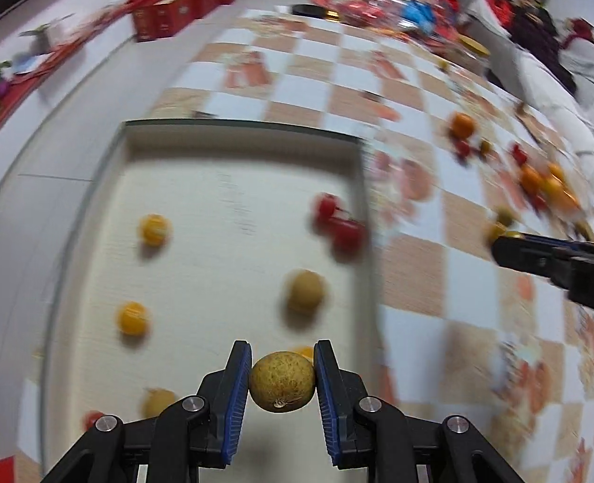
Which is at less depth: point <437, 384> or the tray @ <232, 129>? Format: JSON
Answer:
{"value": "point <437, 384>"}
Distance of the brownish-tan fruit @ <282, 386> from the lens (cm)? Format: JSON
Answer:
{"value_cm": 9.7}
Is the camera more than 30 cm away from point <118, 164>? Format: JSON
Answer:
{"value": false}
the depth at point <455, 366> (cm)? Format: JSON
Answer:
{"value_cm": 18.8}
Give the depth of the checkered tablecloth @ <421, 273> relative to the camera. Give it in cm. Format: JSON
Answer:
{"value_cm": 22.1}
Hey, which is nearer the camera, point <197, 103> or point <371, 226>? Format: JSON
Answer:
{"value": "point <371, 226>"}
